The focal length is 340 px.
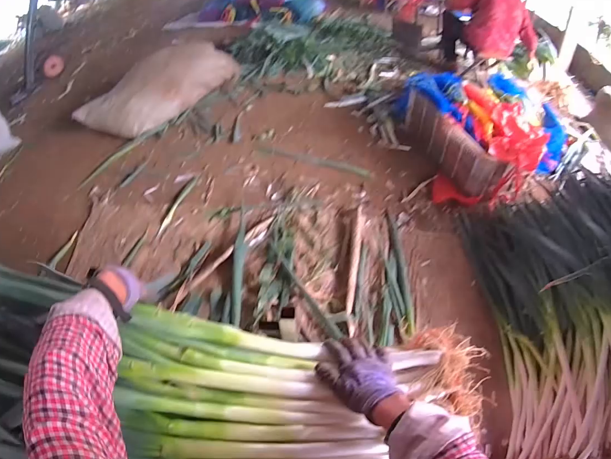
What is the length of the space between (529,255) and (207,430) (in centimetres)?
104.3

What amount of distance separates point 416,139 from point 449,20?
1.415 metres

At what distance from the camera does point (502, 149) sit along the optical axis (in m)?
1.102

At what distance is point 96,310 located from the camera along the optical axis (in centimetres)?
32.0

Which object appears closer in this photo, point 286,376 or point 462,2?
point 286,376

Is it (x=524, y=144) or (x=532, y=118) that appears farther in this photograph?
(x=532, y=118)

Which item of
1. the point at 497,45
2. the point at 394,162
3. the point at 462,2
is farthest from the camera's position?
the point at 462,2

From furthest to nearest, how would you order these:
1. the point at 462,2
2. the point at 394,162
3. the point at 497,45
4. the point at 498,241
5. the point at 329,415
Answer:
the point at 462,2 > the point at 497,45 > the point at 394,162 > the point at 498,241 > the point at 329,415

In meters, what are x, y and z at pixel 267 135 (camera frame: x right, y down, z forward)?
(-0.178, -0.448, 1.575)

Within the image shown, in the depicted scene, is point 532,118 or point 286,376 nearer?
point 286,376

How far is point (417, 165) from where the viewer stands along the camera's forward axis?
4.660 feet

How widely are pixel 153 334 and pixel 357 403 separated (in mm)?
317

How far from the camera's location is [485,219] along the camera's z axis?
46.94 inches

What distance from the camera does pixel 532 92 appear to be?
69.47 inches

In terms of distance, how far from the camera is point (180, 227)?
1.199m

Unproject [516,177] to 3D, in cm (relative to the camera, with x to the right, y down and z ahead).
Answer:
(84.6, -20.1, 115.8)

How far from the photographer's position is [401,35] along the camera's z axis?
219.3 centimetres

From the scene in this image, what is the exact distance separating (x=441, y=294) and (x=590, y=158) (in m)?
1.343

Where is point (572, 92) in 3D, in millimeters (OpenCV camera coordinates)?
(2174, -1078, 1932)

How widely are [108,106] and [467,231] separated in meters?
2.288

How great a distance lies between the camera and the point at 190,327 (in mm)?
495

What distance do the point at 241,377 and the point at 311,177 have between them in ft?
3.340

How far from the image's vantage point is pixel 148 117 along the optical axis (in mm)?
1751
